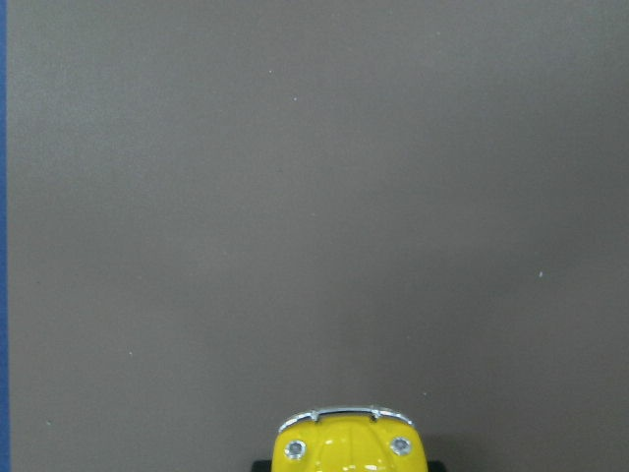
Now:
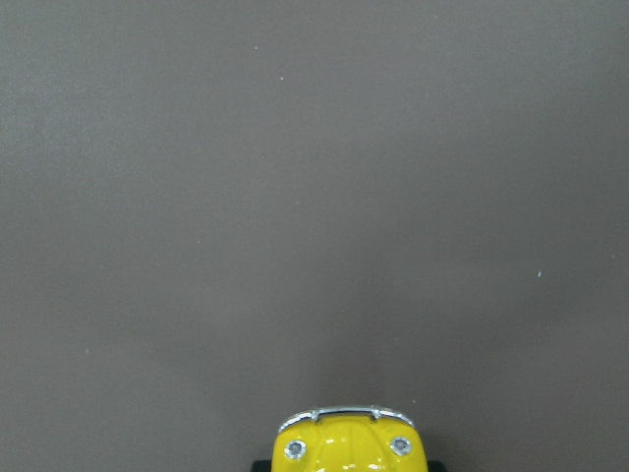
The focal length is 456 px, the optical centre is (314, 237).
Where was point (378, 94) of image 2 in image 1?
[384, 108]
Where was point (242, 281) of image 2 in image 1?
[264, 286]
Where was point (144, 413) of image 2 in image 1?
[182, 405]
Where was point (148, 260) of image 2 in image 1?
[180, 269]
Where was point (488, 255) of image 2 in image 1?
[490, 255]
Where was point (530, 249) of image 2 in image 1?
[529, 249]
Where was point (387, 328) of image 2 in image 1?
[397, 325]
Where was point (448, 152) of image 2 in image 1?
[451, 161]
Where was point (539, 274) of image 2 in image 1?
[540, 274]
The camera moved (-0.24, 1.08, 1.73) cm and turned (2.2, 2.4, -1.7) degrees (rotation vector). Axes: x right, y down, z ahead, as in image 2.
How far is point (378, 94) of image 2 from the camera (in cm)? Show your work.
Match in image 1: (384, 108)
Lens distortion: small
Without the rotation = (384, 108) rotated by (-2.2, -2.4, 1.7) degrees = (367, 129)
Parallax in y = 129 − 94 = 35 px
Pixels from centre = 129 − 237 = -108 px
Depth = (focal length × move down − pixels from centre × move ahead) ÷ parallax = (456 × 1.08 − (-108) × 1.73) ÷ 35 = (492.48 − (-186.84)) ÷ 35 = 679.32 ÷ 35 = 19.4 cm
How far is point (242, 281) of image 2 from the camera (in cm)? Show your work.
Match in image 1: (264, 286)
Lens distortion: small
Without the rotation = (264, 286) rotated by (-2.2, -2.4, 1.7) degrees = (243, 302)
Parallax in y = 302 − 281 = 21 px
Pixels from centre = 302 − 237 = 65 px
Depth = (focal length × move down − pixels from centre × move ahead) ÷ parallax = (456 × 1.08 − 65 × 1.73) ÷ 21 = (492.48 − 112.45) ÷ 21 = 380.03 ÷ 21 = 18.1 cm
